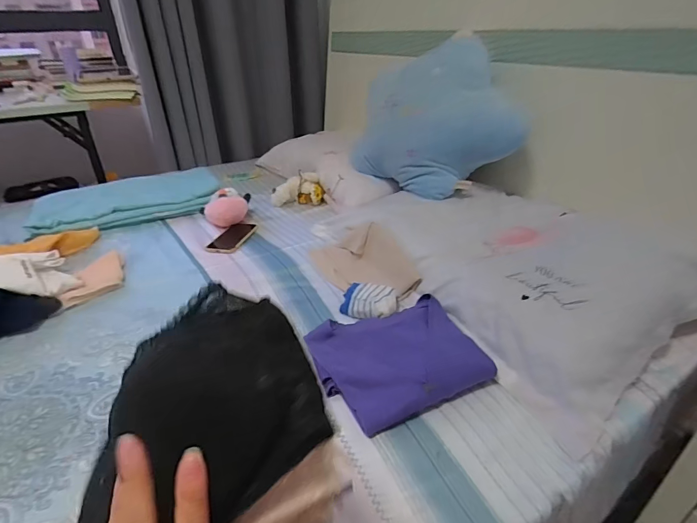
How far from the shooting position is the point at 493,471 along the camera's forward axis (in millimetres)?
482

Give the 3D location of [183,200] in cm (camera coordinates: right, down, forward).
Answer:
(-48.2, -17.9, 114.8)

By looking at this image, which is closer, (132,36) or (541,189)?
(541,189)

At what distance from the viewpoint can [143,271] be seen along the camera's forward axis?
868 mm

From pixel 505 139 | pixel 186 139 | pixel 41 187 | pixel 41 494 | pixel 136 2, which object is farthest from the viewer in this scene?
pixel 41 187

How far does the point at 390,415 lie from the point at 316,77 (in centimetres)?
147.4

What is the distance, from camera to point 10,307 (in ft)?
2.33

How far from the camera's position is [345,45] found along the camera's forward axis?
4.638ft

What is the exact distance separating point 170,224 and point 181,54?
69.1 cm

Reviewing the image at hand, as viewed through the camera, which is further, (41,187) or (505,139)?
(41,187)

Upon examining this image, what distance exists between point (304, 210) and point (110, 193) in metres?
0.55

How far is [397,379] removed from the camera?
1.839 ft

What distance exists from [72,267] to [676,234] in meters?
1.21

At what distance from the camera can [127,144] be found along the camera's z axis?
2.16m

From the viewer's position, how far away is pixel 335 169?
114.4 centimetres

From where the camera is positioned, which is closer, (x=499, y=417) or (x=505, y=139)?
(x=499, y=417)

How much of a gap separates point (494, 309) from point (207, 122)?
129.5 centimetres

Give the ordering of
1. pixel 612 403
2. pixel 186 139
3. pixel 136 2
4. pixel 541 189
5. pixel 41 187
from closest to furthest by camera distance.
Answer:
pixel 612 403, pixel 541 189, pixel 136 2, pixel 186 139, pixel 41 187

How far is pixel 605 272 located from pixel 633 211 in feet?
0.41

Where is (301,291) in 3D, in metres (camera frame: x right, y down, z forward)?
(-0.098, 0.062, 0.815)

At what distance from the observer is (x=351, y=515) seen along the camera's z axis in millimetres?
439

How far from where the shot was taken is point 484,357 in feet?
1.92

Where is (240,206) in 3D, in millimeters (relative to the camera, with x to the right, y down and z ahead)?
(-297, -150, 1075)
